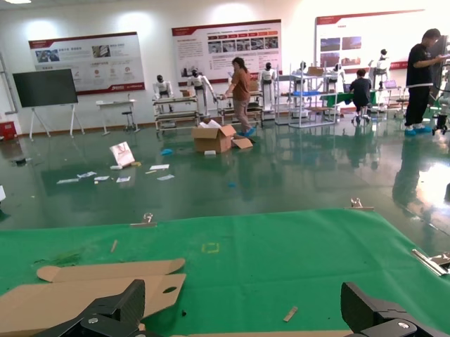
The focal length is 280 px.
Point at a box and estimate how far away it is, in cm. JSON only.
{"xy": [208, 140], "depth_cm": 437.1}
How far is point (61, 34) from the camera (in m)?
6.59
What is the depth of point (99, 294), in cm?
48.1
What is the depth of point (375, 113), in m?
6.74
